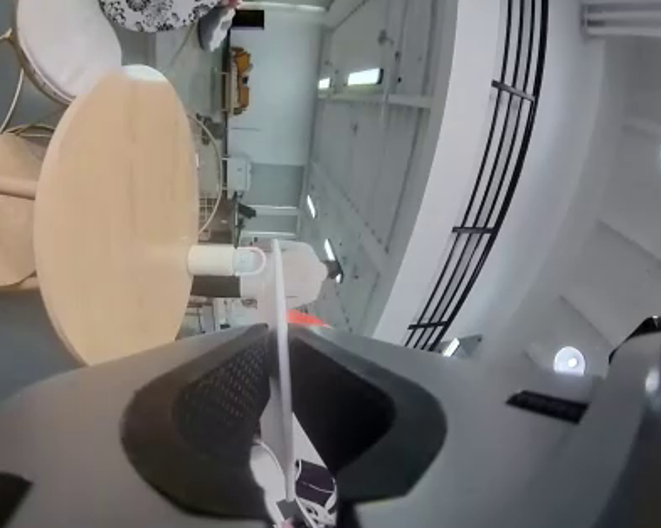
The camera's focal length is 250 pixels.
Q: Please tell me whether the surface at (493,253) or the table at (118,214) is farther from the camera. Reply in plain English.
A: Checking the surface at (493,253) against the table at (118,214), the farther from the camera turns out to be the surface at (493,253).
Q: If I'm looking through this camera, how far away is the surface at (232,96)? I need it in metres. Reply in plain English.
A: The surface at (232,96) sits 4.29 m from the camera.
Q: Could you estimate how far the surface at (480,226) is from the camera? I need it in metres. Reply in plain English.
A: The z-distance from the camera to the surface at (480,226) is 2.75 m.
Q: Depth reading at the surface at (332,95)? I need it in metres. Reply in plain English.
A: Looking through the camera, the surface at (332,95) is about 4.41 m away.
